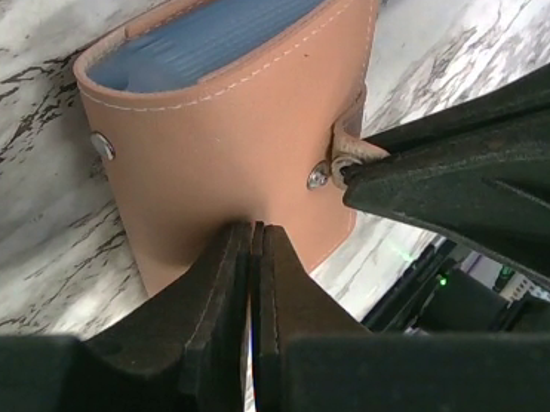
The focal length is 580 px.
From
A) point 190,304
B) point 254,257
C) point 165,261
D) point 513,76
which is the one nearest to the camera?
point 190,304

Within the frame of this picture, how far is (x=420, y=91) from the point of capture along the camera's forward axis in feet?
0.87

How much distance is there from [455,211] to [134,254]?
8.7 centimetres

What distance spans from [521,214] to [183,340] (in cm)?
11.1

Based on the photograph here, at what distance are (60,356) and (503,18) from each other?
1.043 feet

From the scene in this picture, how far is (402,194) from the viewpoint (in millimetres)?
153

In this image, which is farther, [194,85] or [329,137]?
[329,137]

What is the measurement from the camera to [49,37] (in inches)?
4.20

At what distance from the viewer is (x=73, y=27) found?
109mm

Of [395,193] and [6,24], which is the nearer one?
[6,24]

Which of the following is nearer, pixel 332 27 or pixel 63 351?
pixel 63 351

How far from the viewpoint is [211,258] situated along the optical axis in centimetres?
11.4

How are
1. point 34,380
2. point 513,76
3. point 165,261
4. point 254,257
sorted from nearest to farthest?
point 34,380 → point 254,257 → point 165,261 → point 513,76

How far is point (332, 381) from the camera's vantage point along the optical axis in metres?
0.03

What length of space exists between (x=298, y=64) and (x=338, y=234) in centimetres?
8.3

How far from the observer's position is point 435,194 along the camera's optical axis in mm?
152

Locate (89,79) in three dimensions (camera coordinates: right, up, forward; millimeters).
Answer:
(-36, 24, 110)

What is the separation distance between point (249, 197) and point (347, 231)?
0.07 metres

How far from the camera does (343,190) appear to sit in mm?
167

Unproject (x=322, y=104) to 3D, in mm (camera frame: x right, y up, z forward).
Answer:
(11, 25, 139)

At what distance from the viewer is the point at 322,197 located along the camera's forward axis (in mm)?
167

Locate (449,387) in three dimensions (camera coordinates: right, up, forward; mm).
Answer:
(9, -10, 32)

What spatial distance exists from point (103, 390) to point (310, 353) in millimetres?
14
